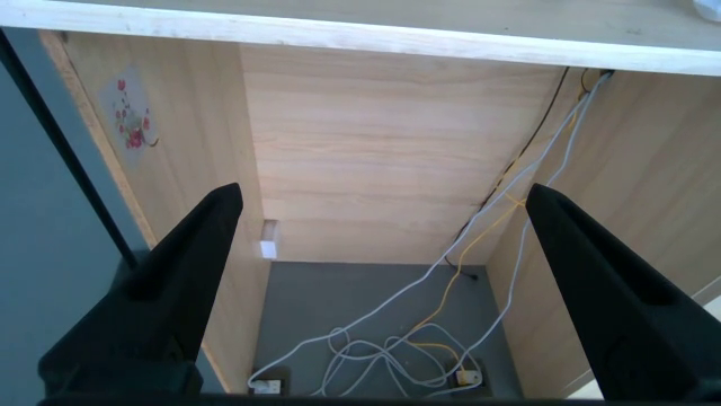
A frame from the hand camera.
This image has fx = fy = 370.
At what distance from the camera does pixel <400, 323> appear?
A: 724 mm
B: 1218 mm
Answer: B
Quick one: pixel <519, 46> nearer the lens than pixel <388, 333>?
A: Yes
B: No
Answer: A
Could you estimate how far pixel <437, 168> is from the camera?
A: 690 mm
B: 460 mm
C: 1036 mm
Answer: C
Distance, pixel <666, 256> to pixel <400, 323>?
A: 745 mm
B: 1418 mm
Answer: A
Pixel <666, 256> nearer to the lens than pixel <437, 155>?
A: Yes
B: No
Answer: A
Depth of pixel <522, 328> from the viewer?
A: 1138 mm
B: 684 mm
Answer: A
